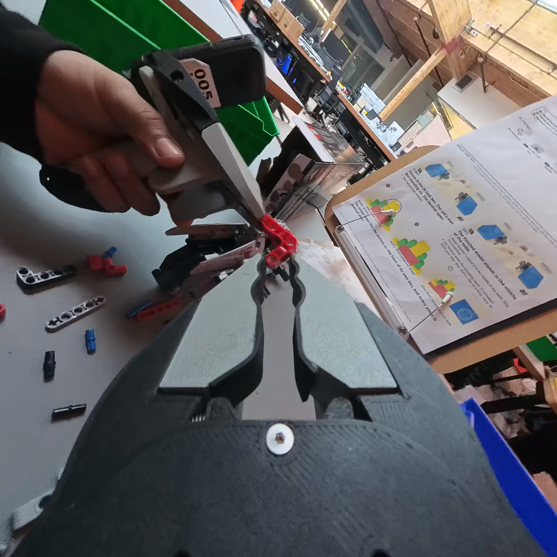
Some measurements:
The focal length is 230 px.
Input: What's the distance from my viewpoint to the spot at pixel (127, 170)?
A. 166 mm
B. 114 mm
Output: A
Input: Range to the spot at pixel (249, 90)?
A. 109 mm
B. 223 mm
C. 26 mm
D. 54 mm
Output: B
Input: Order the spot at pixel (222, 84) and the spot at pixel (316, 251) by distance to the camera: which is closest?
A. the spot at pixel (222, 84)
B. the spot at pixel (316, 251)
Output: A
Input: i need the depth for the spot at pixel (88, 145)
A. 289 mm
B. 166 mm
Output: B
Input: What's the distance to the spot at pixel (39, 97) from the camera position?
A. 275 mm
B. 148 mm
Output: B
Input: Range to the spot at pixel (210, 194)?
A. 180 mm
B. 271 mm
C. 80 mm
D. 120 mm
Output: A
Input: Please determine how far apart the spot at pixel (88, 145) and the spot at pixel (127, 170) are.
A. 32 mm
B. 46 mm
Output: A
